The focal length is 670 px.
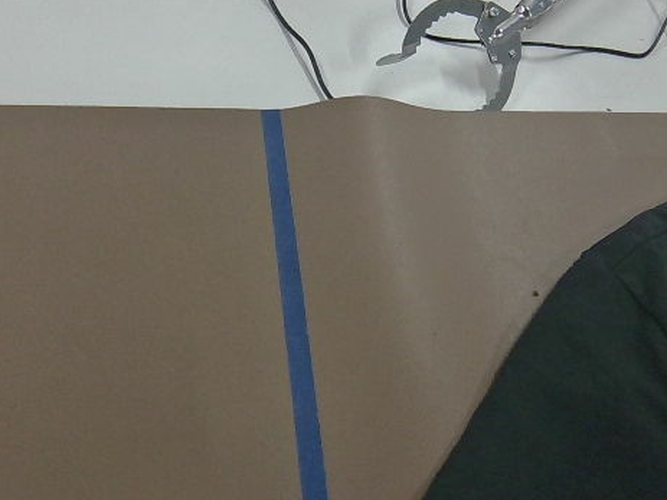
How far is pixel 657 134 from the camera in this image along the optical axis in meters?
0.400

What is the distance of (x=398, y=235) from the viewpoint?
0.330m

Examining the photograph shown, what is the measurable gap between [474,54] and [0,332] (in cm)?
43.1

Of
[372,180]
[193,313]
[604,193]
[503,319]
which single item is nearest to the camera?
[193,313]

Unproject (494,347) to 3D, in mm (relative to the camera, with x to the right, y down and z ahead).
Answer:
(75, 45, 310)

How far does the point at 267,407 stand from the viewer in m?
0.279

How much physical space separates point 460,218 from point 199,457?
0.560 ft

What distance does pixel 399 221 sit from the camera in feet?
1.097

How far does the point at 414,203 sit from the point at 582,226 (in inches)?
3.67

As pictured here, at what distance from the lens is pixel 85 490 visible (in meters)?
0.252

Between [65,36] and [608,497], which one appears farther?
[65,36]

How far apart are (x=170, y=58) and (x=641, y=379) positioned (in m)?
0.386

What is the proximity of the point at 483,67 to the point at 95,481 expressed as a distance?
44.1cm

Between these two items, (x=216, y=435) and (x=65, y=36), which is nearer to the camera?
(x=216, y=435)

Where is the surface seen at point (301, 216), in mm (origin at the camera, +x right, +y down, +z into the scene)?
(-15, -16, 326)

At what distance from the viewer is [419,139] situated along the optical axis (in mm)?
362

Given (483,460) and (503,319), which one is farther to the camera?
(503,319)

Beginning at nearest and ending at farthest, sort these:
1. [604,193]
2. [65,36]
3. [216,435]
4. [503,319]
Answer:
[216,435], [503,319], [604,193], [65,36]

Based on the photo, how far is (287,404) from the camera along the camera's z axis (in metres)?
0.281

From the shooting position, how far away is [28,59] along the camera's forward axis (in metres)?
0.478

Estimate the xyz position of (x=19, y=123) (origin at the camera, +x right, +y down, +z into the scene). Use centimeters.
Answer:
(-15.1, -6.1, 32.4)

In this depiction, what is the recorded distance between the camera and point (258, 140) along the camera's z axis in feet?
1.127

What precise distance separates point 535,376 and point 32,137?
0.260 meters
